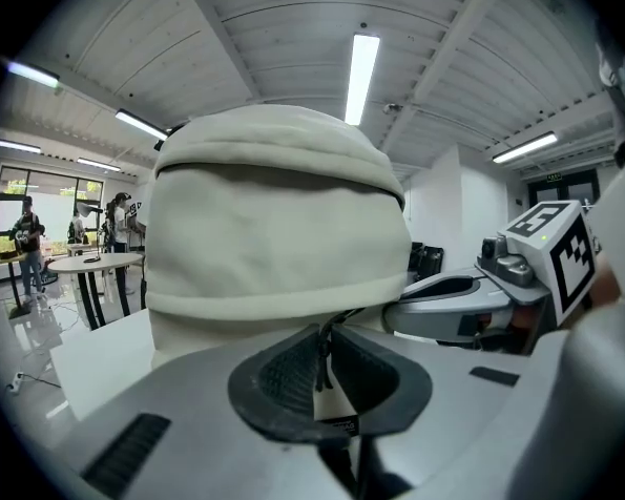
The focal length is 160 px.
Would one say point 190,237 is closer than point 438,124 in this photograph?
Yes

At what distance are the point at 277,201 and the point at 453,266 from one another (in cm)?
346.5

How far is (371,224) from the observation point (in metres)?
0.130

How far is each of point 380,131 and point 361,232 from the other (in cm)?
324.3

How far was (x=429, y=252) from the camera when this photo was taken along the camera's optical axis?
2923 millimetres

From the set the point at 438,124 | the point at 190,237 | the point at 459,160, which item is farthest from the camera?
the point at 459,160

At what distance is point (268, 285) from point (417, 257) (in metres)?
4.004

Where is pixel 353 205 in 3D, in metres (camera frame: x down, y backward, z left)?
(-0.039, -0.132, -0.035)

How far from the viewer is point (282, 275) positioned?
12.8 cm

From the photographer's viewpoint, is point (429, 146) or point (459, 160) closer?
point (459, 160)

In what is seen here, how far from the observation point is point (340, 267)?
129 millimetres

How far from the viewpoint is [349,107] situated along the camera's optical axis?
1.420m

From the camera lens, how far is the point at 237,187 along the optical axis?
12.5 centimetres

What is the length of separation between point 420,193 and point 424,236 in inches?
43.46

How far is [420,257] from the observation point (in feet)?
10.500

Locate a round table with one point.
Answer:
(96, 264)

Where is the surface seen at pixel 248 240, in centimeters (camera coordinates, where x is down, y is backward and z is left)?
(-0.8, -12.2, 5.1)

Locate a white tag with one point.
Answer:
[330, 402]

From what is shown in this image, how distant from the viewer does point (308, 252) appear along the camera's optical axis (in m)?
0.128
